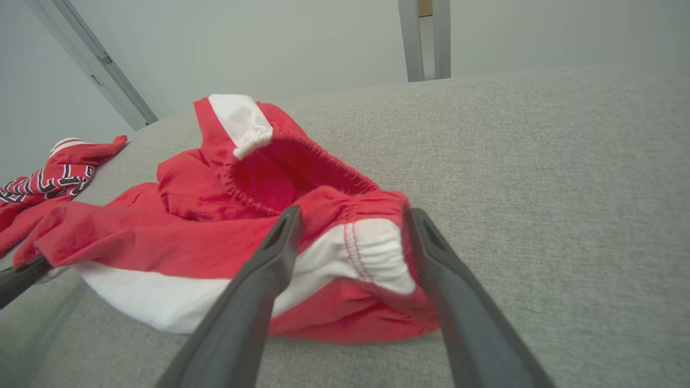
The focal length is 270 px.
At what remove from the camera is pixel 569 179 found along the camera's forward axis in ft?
0.51

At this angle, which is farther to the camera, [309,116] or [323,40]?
[323,40]

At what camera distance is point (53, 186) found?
35.0 cm

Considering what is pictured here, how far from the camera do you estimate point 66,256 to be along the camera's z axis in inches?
6.50

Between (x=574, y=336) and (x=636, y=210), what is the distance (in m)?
0.08

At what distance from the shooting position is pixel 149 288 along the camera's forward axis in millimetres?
139

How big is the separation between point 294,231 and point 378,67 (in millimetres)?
623

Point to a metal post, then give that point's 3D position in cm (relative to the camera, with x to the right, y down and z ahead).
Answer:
(412, 40), at (14.5, -32.7, 56.6)

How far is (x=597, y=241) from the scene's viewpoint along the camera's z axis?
4.95 inches

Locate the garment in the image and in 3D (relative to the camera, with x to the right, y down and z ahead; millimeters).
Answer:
(216,231), at (-68, 21, 141)

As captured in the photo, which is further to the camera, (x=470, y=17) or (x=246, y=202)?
(x=470, y=17)

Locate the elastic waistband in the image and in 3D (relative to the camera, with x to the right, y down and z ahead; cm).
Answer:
(372, 247), at (0.9, 1.8, 9.0)

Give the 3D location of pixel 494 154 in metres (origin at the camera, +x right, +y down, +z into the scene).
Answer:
(0.105, -0.027, 0.185)

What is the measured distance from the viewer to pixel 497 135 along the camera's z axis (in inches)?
7.88

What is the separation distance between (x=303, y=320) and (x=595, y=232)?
0.484 ft

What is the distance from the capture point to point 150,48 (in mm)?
788

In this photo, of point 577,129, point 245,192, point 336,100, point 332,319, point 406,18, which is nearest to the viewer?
point 332,319

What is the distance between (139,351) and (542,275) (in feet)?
0.75

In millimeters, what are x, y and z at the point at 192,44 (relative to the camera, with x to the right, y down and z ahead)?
(-429, -417, 735)

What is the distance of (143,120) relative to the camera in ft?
3.11
